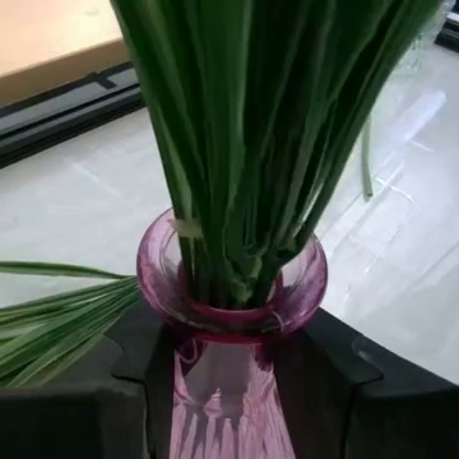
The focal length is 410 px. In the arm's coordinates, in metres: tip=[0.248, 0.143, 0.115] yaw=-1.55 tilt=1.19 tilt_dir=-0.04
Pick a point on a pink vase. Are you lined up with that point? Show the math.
Pink vase: pixel (227, 413)
Where the gripper would land if it went straight down: below the picture
Offset right in the picture ≈ 0.002 m
Offset up in the picture ≈ -0.023 m, after correcting for the viewing angle (in raw pixels, the point is above the landing spot)
Picture right, in the arm's axes = (cos(yaw), sin(yaw)) = (cos(-1.55), sin(-1.55)) = (0.021, -1.000)
Picture up, in the arm's axes = (-sin(yaw), cos(yaw)) = (1.000, 0.021)
Move = offset right × picture right + offset up × picture up = 0.002 × (0.021, -1.000) + (-0.023) × (1.000, 0.021) = (-0.023, -0.002) m
Target = tip + move = (0.248, 0.143) + (-0.023, -0.002) = (0.225, 0.141) m
Distance to move = √((-0.023)² + (-0.002)²) = 0.023 m
Lined up (within 0.02 m)? 0.023 ≥ 0.02, so no
